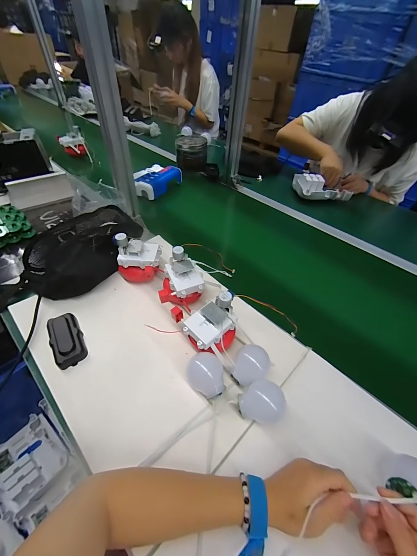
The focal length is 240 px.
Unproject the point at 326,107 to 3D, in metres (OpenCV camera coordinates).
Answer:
(0.454, -0.654, 0.913)

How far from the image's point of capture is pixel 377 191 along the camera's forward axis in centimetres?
100.8

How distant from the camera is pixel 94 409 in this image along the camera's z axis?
1.245 ft

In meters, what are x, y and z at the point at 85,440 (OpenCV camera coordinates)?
(-0.180, 0.238, 0.347)

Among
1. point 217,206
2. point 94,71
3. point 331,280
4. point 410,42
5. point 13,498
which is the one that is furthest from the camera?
point 410,42

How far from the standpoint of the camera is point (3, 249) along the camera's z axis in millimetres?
627

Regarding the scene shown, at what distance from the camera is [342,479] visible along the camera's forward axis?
0.281 m

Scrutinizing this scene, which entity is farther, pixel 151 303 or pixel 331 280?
pixel 331 280

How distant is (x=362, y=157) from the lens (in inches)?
36.61

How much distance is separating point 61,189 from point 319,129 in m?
1.016

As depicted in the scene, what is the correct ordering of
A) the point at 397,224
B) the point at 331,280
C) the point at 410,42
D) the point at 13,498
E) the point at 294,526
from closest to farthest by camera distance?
the point at 294,526
the point at 13,498
the point at 331,280
the point at 397,224
the point at 410,42

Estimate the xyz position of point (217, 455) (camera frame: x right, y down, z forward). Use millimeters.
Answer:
(13, 254, 340)

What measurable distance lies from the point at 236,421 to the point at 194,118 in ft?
5.695

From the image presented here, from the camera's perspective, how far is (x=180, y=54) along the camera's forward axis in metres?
1.368

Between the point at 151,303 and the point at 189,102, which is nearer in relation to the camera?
the point at 151,303

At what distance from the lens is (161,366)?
0.434 metres

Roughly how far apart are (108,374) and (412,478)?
46.3 cm

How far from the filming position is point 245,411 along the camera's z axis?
35.5 cm

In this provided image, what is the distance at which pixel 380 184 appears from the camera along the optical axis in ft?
3.215

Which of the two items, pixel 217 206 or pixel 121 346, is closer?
pixel 121 346

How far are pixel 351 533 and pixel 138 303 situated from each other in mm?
478

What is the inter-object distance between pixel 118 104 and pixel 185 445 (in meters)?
0.657

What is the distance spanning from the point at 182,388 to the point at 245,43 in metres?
0.876
